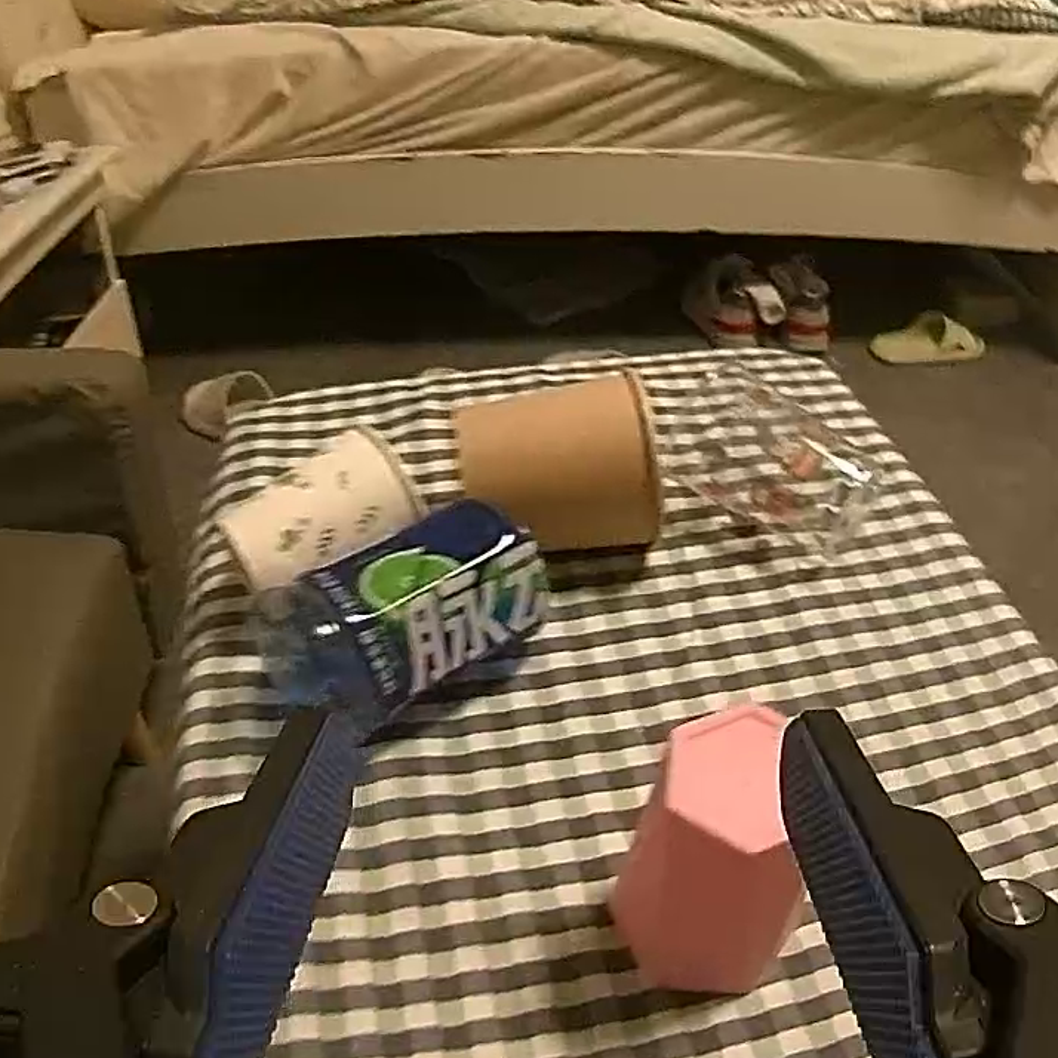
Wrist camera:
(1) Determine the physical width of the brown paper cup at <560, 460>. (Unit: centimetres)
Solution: 8.7
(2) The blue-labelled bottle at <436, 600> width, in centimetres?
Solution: 6.0
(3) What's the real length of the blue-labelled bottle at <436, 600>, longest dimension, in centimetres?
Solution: 12.0
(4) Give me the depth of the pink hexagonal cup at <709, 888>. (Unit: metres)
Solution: 0.241
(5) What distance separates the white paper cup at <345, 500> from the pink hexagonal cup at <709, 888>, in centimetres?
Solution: 23.2
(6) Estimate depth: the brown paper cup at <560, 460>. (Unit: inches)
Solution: 16.0
